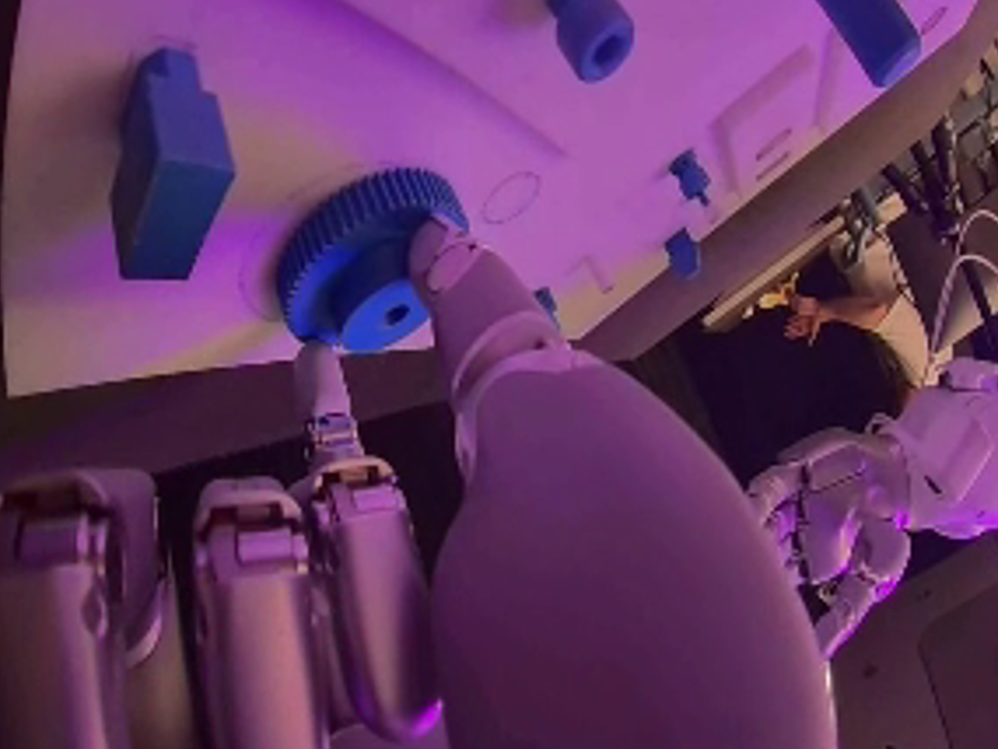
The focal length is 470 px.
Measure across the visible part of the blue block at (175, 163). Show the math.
True size: about 3.0 cm
Edge pixels: (156, 279), (192, 61)
Size in the image = sqrt((192 - 156)^2 + (279 - 61)^2) = 221 px
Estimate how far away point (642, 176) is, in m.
0.19
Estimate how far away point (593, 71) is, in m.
0.07
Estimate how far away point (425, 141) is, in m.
0.11
